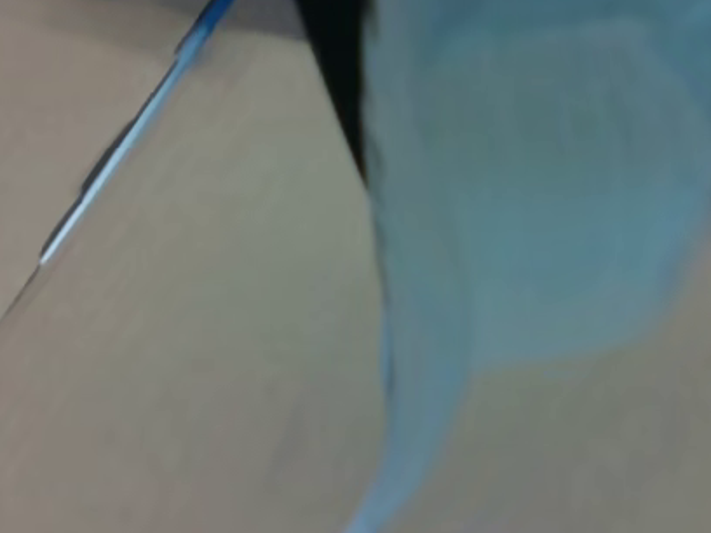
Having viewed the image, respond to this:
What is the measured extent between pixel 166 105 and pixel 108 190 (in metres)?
0.035

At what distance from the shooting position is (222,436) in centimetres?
26.0

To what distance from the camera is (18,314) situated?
27.9cm

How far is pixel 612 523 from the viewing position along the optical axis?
24.8cm

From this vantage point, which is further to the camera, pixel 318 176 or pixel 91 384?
pixel 318 176

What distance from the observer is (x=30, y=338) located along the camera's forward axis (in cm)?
27.5

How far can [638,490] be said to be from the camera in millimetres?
253

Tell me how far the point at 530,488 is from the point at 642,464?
0.093ft

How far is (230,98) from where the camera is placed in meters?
0.325

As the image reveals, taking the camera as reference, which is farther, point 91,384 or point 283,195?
point 283,195

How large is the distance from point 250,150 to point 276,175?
0.039 ft

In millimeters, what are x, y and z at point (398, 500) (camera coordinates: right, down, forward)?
(10, 54, 249)

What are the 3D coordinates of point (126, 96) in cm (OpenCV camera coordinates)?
(-6.7, -5.0, 32.4)

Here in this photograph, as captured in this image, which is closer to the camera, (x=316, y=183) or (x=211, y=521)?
(x=211, y=521)

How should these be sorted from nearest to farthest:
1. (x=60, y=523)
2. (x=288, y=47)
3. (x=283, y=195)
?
1. (x=60, y=523)
2. (x=283, y=195)
3. (x=288, y=47)

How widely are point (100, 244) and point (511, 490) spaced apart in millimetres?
126

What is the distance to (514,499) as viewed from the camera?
0.251 meters

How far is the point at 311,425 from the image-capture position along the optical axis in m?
0.261

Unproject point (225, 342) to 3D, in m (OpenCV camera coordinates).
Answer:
(-0.032, 0.019, 0.275)

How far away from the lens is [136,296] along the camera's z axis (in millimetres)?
282

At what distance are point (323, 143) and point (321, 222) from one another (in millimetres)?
29

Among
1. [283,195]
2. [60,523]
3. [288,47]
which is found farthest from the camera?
[288,47]
